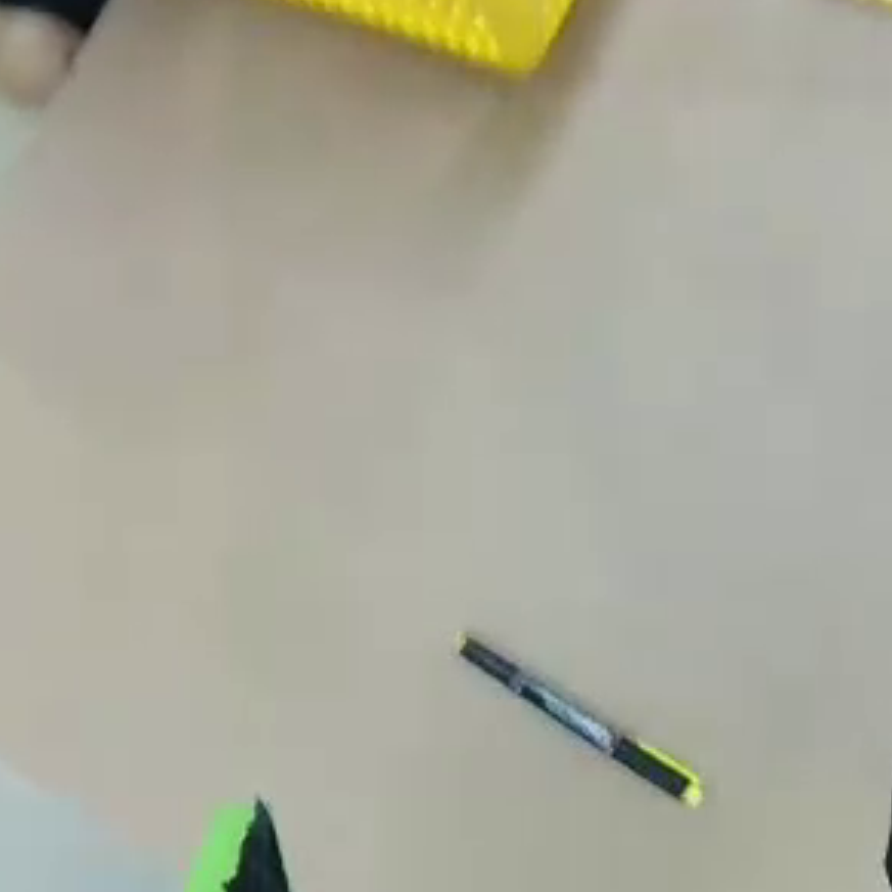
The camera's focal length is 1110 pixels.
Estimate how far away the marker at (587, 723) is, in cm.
52.0
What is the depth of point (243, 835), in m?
0.126
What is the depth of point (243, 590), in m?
0.534
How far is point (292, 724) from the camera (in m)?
0.524
